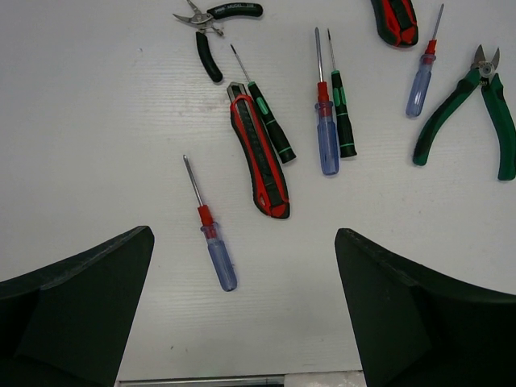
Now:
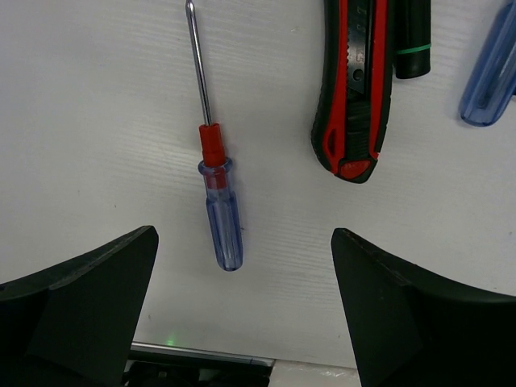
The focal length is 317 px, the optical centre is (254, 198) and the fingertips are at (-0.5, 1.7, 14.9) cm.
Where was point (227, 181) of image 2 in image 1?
[217, 233]
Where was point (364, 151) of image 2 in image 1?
[279, 199]
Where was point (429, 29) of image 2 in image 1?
[287, 140]
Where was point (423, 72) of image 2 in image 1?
[292, 157]
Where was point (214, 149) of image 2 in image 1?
[206, 217]
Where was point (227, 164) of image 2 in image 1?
[215, 224]
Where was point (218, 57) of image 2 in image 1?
[202, 175]
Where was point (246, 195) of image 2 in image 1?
[230, 244]
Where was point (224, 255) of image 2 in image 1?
[225, 281]
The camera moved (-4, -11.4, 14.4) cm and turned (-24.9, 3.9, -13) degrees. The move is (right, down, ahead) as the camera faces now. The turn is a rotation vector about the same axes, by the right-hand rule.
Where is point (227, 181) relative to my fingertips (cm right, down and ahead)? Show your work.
In image 1: (217, 233)
Lens distortion: small
Corrected for the turn = (217, 233) rotated by (24.9, -3.9, 13) degrees = (201, 79)
Disparity in y = 79 - 181 = -102 px
Pixels from centre = 79 - 198 = -119 px
Depth = (focal length * move down - pixels from centre * move ahead) / disparity = (317 * (-11.4) - (-119) * 14.4) / (-102) = (-3613.8 - (-1713.6)) / (-102) = -1900.2 / (-102) = 18.6 cm
Right of the camera = (x - centre x) * depth / focal length = (227 - 254) * 18.6 / 317 = -1.6 cm
Down from the camera = (y - centre y) * depth / focal length = (181 - 198) * 18.6 / 317 = -1.0 cm
Offset = (right, down, depth) - fingertips = (-1.6, -1.0, 18.6) - (-0.5, 1.7, 14.9) = (-1.1, -2.7, 3.7) cm
Between the fingers? no
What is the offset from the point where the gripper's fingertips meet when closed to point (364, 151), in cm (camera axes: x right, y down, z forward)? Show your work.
In image 1: (279, 199)
Lens distortion: small
Corrected for the turn = (279, 199) rotated by (24.9, -3.9, 13) degrees = (274, 57)
Disparity in y = 57 - 151 = -94 px
Pixels from centre = 57 - 198 = -141 px
Depth = (focal length * move down - pixels from centre * move ahead) / disparity = (317 * (-11.4) - (-141) * 14.4) / (-94) = (-3613.8 - (-2030.4)) / (-94) = -1583.4 / (-94) = 16.8 cm
Right of the camera = (x - centre x) * depth / focal length = (364 - 254) * 16.8 / 317 = 5.8 cm
Down from the camera = (y - centre y) * depth / focal length = (151 - 198) * 16.8 / 317 = -2.5 cm
Offset = (right, down, depth) - fingertips = (5.8, -2.5, 16.8) - (-0.5, 1.7, 14.9) = (6.3, -4.2, 1.9) cm
Between the fingers? no
